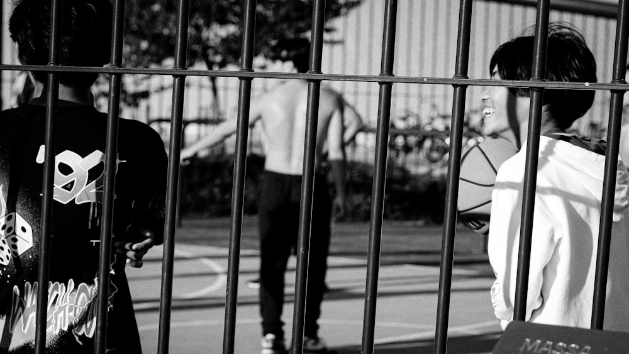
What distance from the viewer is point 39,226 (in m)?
2.30

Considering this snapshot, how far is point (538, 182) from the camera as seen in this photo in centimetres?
212

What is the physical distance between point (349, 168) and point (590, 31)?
5220mm

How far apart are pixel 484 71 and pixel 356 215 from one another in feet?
10.7

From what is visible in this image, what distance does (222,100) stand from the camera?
47.6 ft

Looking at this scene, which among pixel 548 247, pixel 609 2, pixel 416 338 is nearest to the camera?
pixel 548 247

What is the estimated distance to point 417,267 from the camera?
326 inches

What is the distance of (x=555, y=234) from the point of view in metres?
2.08

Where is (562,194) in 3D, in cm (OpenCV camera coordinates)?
(69, 5, 211)

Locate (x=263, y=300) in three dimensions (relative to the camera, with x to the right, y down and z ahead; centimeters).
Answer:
(-33, 79, 488)

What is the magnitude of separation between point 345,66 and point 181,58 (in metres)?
11.5

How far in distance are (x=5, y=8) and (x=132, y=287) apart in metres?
4.04

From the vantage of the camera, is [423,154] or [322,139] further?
[423,154]

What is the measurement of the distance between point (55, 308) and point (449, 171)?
4.03 ft

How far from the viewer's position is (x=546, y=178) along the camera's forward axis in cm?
213

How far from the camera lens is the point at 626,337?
1397 mm

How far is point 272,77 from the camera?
7.11 feet

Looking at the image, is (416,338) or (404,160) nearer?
(416,338)

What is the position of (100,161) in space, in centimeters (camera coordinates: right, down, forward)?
(-65, -5, 229)

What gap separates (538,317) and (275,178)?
10.6ft

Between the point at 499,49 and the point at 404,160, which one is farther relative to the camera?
the point at 404,160

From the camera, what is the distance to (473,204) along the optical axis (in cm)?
243

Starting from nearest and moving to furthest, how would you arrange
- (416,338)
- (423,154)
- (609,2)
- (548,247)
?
1. (548,247)
2. (609,2)
3. (416,338)
4. (423,154)
